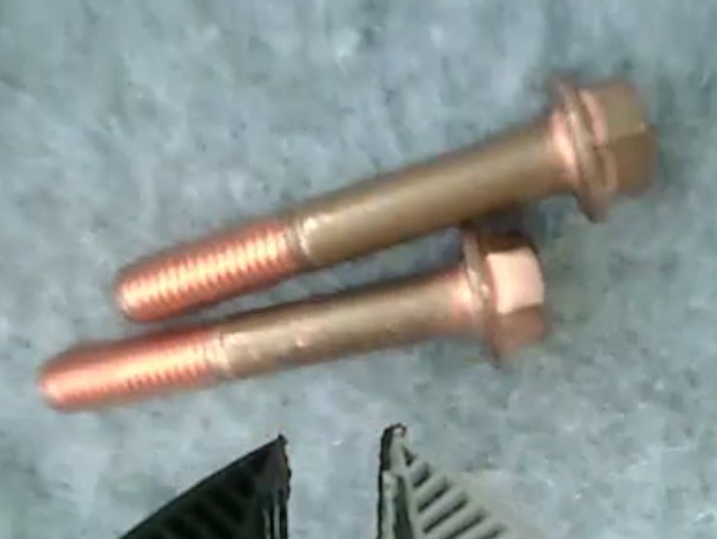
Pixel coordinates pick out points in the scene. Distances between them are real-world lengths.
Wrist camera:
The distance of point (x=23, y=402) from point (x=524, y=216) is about 3.3 inches.
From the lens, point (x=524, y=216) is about 4.9 inches away.
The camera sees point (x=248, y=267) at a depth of 4.8 inches.
